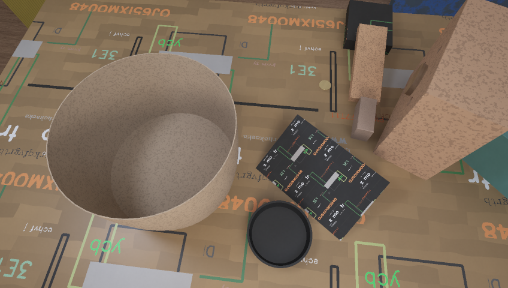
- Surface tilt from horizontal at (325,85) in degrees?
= 0
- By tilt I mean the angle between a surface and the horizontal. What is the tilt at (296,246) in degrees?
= 0
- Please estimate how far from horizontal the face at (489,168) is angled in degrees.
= 90
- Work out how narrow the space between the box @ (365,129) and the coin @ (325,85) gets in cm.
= 4.8
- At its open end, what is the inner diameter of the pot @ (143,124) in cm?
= 18.4
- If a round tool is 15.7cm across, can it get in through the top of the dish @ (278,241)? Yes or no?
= no
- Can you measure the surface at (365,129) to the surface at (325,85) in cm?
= 10.3
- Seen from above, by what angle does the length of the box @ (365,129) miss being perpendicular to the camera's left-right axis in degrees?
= 17
